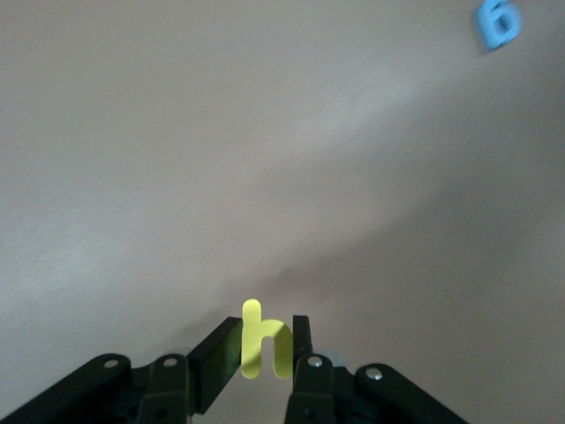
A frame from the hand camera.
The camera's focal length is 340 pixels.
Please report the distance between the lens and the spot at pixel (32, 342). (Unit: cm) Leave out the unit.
20.5
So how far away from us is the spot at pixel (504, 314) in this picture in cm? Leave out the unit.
24.1
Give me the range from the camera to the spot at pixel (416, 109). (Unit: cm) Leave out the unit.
23.1
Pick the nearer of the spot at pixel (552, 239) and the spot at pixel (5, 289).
spot at pixel (5, 289)
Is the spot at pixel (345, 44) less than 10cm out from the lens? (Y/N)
N
